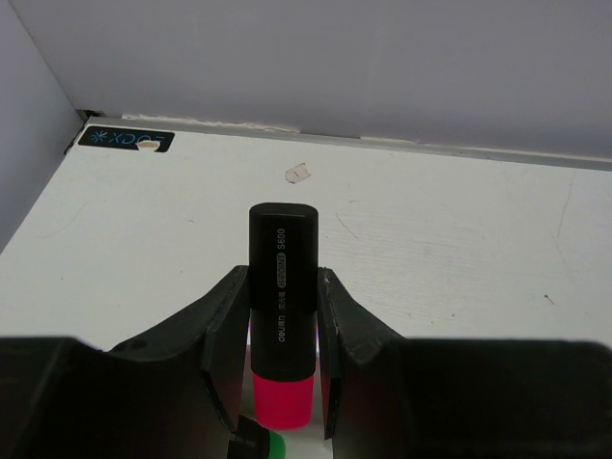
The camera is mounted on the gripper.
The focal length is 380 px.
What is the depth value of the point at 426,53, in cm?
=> Maybe 38.1 cm.
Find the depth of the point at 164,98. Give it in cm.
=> 46.5 cm or so.
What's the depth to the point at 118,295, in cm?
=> The camera is 32.9 cm from the point at 118,295.
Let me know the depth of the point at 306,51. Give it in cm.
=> It's 39.5 cm away.
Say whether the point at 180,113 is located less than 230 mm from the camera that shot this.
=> No
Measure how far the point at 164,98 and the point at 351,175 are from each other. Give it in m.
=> I get 0.253 m.
